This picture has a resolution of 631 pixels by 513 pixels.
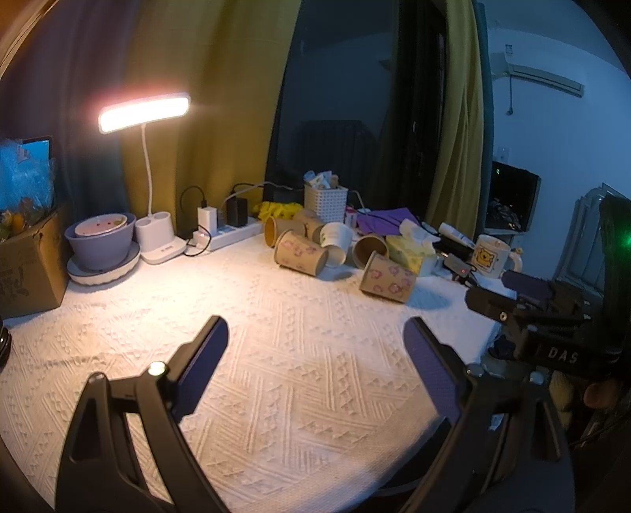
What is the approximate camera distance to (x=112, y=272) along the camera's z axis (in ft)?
1.044

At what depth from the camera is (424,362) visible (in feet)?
0.294

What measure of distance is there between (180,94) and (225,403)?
0.431 meters

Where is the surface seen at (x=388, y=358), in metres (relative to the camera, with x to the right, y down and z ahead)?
(0.094, 0.131, 0.277)

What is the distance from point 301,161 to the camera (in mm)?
775

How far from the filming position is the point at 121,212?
0.398 metres

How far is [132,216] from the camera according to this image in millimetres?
390

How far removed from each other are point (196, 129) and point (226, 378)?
0.497m

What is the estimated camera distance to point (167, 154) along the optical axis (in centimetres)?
40.6

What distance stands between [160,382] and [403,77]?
58.05 inches

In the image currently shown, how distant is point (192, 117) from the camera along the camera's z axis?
1.363 ft

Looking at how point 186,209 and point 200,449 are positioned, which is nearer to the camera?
point 200,449

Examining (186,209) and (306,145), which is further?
(306,145)

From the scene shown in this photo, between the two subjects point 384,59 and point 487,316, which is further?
point 384,59

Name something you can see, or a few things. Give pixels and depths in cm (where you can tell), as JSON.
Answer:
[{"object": "white woven cloth", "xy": [276, 355], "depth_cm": 26.9}, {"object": "air conditioner", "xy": [544, 79]}, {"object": "bar-shaped lamp", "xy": [145, 111], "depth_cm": 25.2}]

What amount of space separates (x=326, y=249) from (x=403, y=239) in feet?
0.670

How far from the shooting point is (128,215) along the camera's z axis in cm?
39.3

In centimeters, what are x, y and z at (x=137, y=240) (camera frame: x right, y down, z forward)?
(-37.4, -3.2, 41.4)
